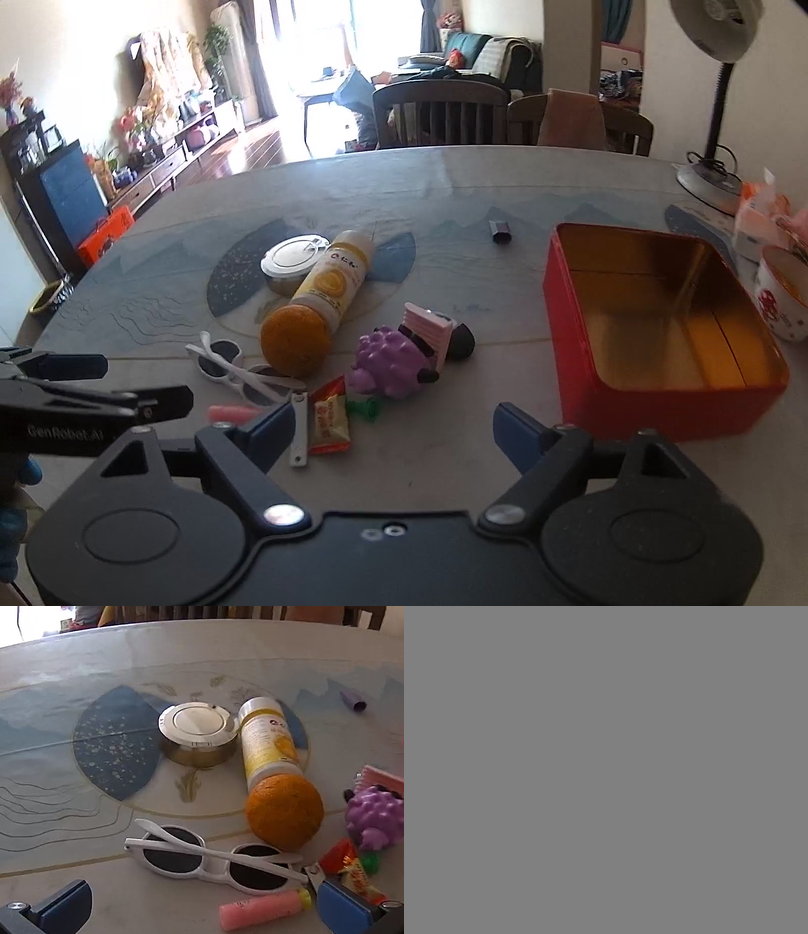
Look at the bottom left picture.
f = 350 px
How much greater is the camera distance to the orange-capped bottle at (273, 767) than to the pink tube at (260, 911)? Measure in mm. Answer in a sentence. Measured from the camera, the orange-capped bottle at (273, 767) sits behind the pink tube at (260, 911) by 55 mm.
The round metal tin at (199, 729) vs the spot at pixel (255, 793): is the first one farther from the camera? yep
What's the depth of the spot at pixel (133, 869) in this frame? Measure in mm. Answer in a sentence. From where the picture was taken, the spot at pixel (133, 869) is about 233 mm away.
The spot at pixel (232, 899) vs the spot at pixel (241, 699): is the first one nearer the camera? yep
